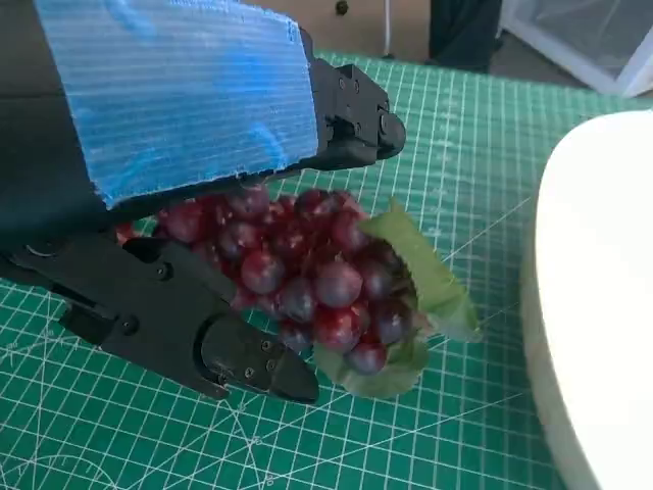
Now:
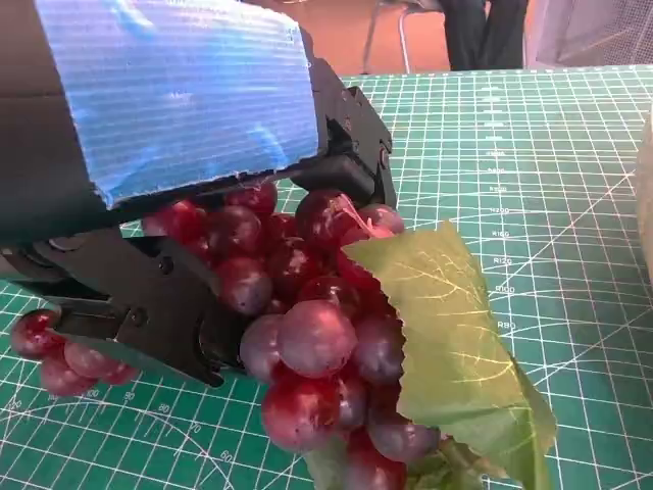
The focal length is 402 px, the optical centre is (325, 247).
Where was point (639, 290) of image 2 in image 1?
[516, 285]
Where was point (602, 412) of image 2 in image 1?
[474, 366]
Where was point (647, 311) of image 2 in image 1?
[519, 301]
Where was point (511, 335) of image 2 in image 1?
hidden
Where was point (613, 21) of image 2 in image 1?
out of view
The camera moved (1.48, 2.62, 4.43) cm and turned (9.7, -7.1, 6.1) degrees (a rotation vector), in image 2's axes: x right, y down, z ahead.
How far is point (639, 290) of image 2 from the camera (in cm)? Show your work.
Match in image 1: (516, 285)
Lens distortion: small
With the camera's turn undone = (516, 285) rotated by (-9.7, 7.1, -6.1) degrees = (595, 335)
Parallax in y = 335 - 290 = 45 px
Pixels from centre = 335 - 247 = 88 px
Depth = (focal length * move down - pixels from centre * move ahead) / parallax = (402 * 2.62 - 88 * 4.43) / 45 = (1053.24 - 389.84) / 45 = 663.4 / 45 = 14.7 cm
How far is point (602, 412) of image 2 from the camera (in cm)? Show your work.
Match in image 1: (474, 366)
Lens distortion: small
With the camera's turn undone = (474, 366) rotated by (-9.7, 7.1, -6.1) degrees = (564, 433)
Parallax in x = 564 - 602 = -38 px
Pixels from centre = 564 - 325 = 239 px
Depth = (focal length * move right - pixels from centre * move ahead) / parallax = (402 * 1.48 - 239 * 4.43) / (-38) = (594.96 - 1058.77) / (-38) = -463.81 / (-38) = 12.2 cm
